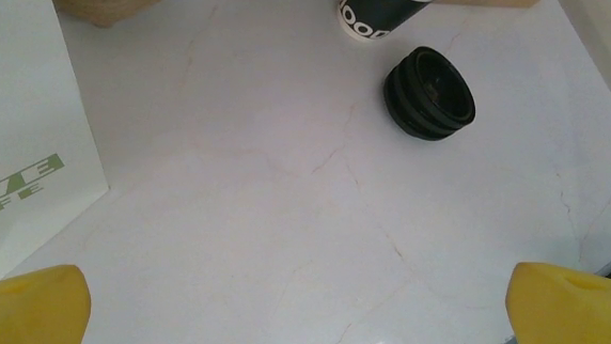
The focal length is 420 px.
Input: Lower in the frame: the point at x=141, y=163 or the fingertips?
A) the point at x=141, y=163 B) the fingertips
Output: B) the fingertips
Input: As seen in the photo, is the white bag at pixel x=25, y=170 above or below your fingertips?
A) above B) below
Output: A) above
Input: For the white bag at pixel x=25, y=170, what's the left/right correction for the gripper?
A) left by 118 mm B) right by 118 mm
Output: A) left by 118 mm
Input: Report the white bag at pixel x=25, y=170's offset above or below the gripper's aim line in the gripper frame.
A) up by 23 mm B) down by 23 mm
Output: B) down by 23 mm
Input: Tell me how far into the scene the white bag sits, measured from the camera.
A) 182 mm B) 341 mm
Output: A) 182 mm
